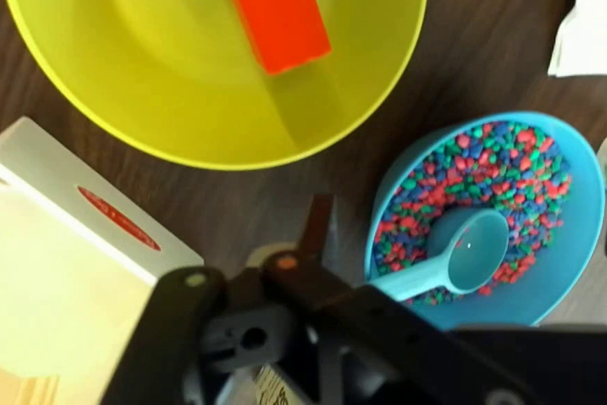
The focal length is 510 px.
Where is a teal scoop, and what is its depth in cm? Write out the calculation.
Location: (480, 253)
Opposite edges: (427, 239), (473, 291)
Apparent size = √((473 - 427)² + (291 - 239)²) = 69 px
Actual size ≈ 4.9 cm
Distance from the camera = focal length × actual size / apparent size = 510 × 4.9 / 69 = 36.2 cm
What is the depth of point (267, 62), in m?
0.207
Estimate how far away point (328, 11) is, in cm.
29.3
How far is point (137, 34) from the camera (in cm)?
26.2
